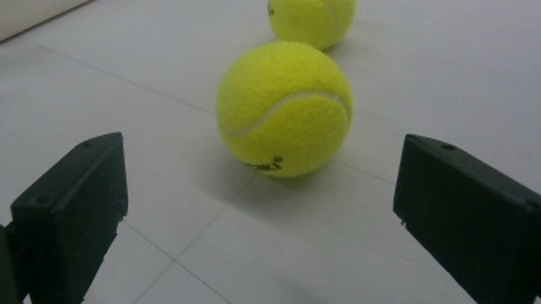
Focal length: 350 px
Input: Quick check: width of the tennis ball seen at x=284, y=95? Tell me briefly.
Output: Side to side, the width of the tennis ball seen at x=284, y=95 is about 0.061 meters.
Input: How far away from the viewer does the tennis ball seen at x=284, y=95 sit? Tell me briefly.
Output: In this image, the depth of the tennis ball seen at x=284, y=95 is roughly 0.145 meters.
